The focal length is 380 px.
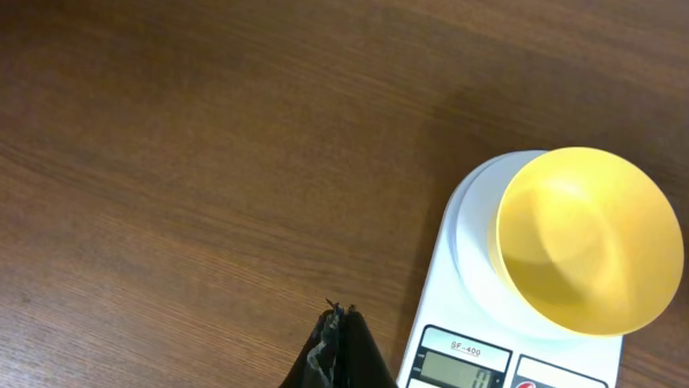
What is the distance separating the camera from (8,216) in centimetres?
31.8

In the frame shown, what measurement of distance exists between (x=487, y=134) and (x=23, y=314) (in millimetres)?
419

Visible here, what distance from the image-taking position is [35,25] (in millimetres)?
361

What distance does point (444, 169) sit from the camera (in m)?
0.332

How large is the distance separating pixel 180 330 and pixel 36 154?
0.205 metres

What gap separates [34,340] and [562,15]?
1.825ft

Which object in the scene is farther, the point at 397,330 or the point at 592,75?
the point at 592,75

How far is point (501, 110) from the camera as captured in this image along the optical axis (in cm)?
34.6

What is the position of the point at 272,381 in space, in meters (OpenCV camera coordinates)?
(-0.056, 0.147, 0.291)

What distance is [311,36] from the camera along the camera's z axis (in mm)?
362

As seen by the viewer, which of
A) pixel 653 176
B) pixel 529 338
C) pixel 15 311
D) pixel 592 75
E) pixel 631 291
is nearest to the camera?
pixel 631 291

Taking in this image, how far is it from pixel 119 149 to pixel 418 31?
29.8 centimetres

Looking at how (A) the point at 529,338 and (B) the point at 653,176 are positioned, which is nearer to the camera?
(A) the point at 529,338

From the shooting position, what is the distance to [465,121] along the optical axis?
0.343m

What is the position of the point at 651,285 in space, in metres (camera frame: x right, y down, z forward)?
(0.199, 0.059, 0.237)

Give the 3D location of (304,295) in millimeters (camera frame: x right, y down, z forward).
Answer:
(-33, 83, 306)

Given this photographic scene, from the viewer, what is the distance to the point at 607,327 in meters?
0.229

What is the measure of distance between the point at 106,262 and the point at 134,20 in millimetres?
232

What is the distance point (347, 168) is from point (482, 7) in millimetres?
216

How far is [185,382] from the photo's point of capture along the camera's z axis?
0.951ft

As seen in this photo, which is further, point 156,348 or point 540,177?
point 156,348

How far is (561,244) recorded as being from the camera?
0.904 ft

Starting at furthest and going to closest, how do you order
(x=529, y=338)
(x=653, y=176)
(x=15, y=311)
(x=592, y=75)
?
(x=592, y=75), (x=653, y=176), (x=15, y=311), (x=529, y=338)
